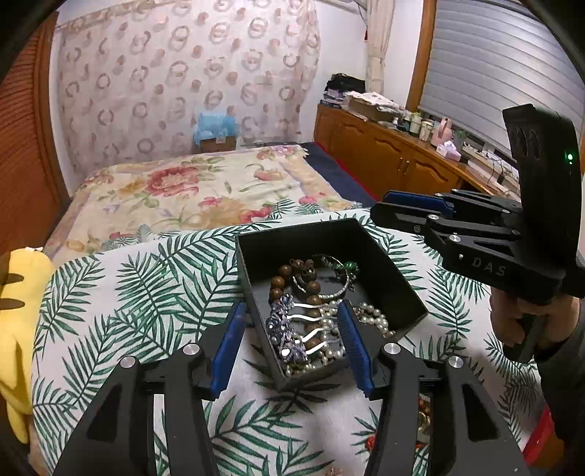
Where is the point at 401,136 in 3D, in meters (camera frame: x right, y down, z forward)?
(0.738, -0.763, 1.256)

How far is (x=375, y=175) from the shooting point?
153.4cm

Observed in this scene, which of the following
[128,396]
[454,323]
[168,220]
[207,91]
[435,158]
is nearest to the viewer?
[128,396]

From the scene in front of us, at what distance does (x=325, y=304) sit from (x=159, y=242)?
21.1cm

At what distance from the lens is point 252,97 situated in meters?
1.612

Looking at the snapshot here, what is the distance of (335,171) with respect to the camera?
1.136 metres

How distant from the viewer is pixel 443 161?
1009mm

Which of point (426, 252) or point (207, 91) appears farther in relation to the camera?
point (207, 91)

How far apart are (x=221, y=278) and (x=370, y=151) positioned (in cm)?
163.3

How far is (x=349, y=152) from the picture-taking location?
1.714 metres

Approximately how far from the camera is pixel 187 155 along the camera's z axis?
1.707 m

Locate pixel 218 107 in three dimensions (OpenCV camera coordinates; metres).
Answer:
(-0.628, -1.202, 1.567)

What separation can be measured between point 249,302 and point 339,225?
0.390ft

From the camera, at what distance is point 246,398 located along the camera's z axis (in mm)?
146

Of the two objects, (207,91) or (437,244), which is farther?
(207,91)

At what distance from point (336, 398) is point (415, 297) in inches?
4.23

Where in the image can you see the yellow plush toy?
[15, 330]

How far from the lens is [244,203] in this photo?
0.827m
